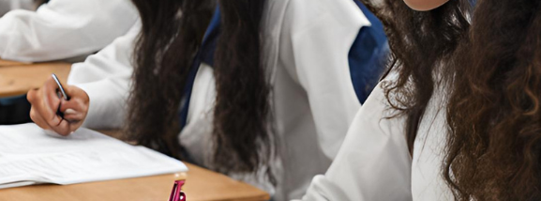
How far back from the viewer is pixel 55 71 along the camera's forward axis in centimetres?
235

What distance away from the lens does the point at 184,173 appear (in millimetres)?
1622

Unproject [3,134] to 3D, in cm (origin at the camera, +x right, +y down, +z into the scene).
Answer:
(-46, 6, 175)

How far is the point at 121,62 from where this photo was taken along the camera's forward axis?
7.25 feet

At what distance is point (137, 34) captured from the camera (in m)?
2.09

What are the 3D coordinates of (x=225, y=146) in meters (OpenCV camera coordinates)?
(-0.08, 0.08, 1.80)

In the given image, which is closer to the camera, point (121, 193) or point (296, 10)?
point (121, 193)

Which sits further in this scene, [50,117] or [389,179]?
[50,117]

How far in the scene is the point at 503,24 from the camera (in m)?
0.91

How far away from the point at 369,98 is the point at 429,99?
0.13 meters

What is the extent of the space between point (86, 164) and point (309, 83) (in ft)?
1.34

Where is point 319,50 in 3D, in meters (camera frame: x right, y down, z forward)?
(0.08, -0.09, 1.77)

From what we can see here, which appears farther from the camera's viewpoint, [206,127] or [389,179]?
[206,127]

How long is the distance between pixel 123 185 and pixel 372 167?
0.43 m

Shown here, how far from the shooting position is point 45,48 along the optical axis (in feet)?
7.99

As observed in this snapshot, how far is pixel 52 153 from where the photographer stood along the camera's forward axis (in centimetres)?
167

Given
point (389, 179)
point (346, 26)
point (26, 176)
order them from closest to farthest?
1. point (389, 179)
2. point (26, 176)
3. point (346, 26)

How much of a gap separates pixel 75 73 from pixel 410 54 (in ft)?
3.98

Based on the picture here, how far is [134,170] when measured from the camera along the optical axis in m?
1.60

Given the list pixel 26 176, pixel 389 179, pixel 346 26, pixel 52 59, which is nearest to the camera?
pixel 389 179

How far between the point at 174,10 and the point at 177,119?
208mm

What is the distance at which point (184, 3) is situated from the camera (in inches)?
75.7

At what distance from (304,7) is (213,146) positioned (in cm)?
30
